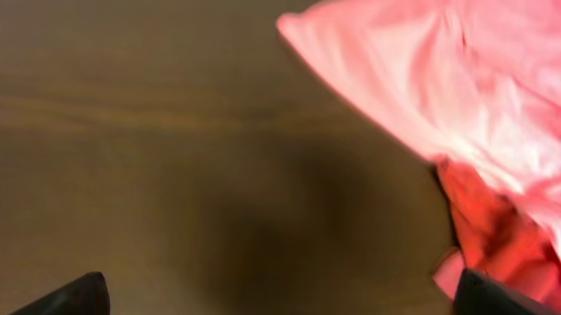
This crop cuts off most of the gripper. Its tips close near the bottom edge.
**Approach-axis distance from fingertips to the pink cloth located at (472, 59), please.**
314 mm

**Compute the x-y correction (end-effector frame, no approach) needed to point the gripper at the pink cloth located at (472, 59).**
right 201 mm; up 24 mm

